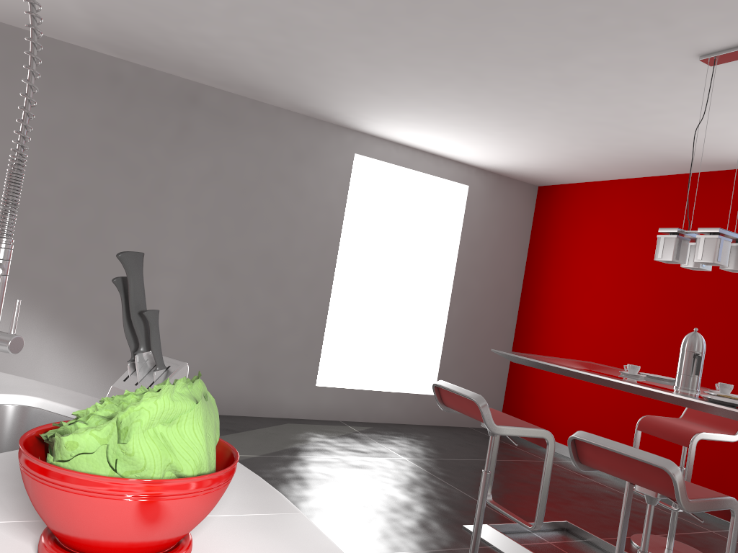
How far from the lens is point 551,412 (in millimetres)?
6145

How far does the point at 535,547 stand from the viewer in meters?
3.41

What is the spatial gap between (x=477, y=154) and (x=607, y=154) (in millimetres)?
1172

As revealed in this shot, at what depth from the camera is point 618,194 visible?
5862 mm

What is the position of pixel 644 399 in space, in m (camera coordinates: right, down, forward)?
(2.29, 1.02, 5.30)

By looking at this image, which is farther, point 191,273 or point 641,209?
point 641,209

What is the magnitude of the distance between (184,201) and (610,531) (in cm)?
379

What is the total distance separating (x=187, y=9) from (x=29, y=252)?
6.99 ft

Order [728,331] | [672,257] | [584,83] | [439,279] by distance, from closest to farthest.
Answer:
[672,257]
[584,83]
[728,331]
[439,279]

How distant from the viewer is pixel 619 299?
18.6 feet

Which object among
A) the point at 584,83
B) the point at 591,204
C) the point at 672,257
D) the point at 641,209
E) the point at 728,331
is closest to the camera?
the point at 672,257

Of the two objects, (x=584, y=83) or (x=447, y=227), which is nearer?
(x=584, y=83)

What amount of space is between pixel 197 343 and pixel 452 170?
2917 mm

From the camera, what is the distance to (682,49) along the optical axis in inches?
121

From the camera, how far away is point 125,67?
15.6 ft

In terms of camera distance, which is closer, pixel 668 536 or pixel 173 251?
pixel 668 536

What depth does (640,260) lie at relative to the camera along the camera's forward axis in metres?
5.55

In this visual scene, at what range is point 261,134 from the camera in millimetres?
5278

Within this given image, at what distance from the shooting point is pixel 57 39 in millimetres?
4514

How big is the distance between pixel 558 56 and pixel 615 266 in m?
2.88

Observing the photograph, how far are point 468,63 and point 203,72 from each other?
2086 millimetres

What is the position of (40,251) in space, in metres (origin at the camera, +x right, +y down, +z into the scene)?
(-2.33, -0.18, 4.55)

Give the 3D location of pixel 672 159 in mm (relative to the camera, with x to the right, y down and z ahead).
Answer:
(2351, -909, 4958)
